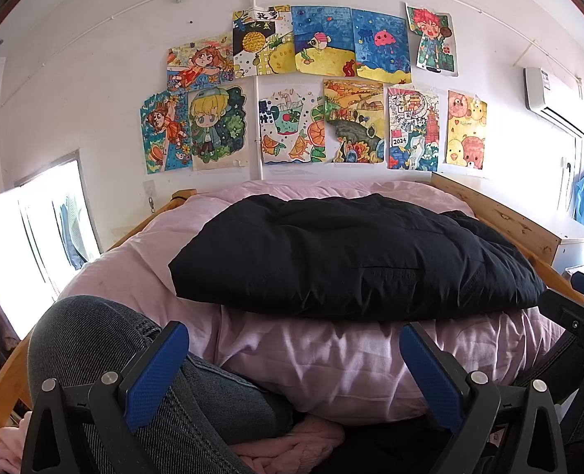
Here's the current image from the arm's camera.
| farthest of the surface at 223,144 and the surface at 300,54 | the surface at 223,144 |
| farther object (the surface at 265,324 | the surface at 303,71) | the surface at 303,71 |
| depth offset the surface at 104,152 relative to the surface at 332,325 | 715 mm |
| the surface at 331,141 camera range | 991 mm |
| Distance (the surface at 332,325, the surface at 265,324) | 75 mm |
